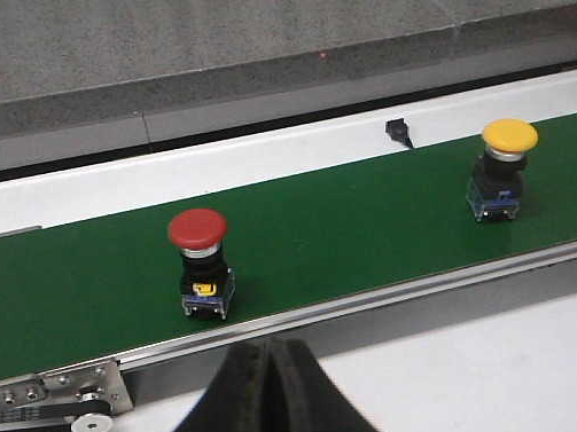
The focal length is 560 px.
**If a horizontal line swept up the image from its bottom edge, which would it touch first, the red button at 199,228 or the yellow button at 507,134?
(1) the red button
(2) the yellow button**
1

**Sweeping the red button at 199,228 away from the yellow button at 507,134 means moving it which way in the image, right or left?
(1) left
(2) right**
1

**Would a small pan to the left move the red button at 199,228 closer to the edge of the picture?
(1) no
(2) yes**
1

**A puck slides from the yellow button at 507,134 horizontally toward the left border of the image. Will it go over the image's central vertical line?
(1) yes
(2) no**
1

